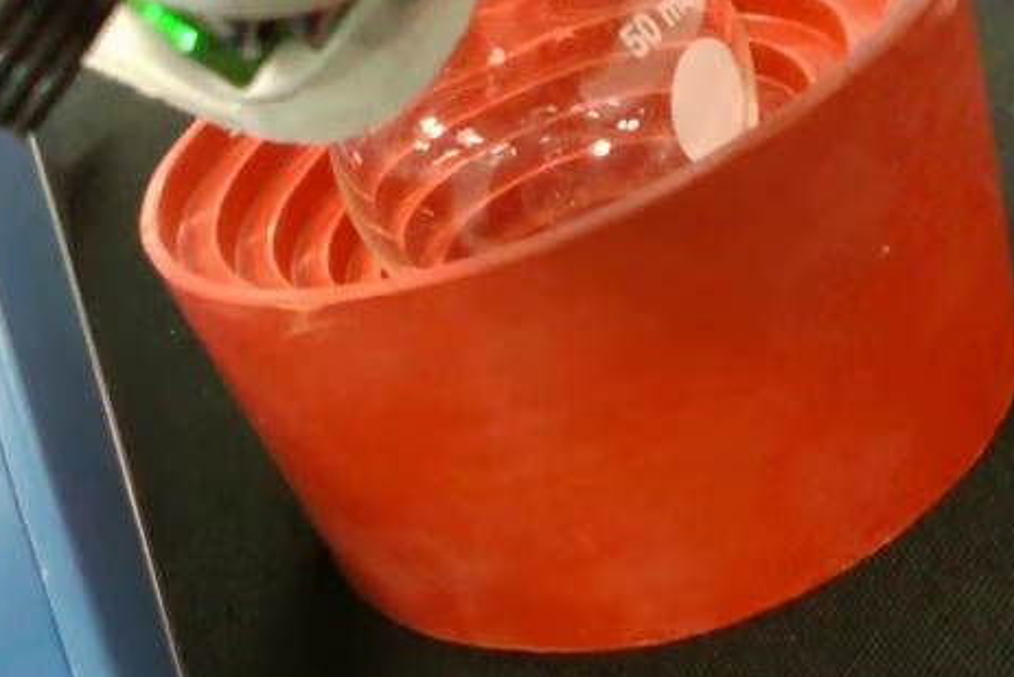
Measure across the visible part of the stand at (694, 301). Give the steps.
Physical span ≈ 8.3 cm
Opposite edges: (263, 436), (1003, 206)
Span in pixels = √((1003 - 263)² + (436 - 206)²) = 775 px
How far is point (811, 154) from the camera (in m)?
0.115
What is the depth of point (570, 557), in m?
0.135
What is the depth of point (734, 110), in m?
0.140
